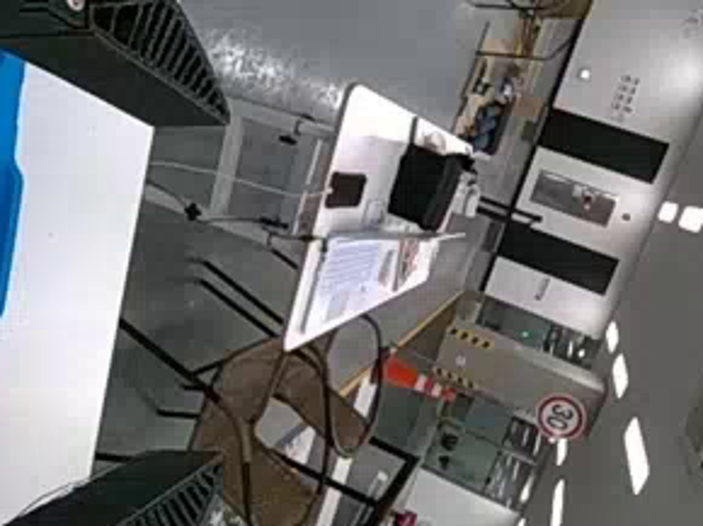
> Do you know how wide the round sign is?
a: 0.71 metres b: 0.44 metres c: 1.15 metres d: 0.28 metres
b
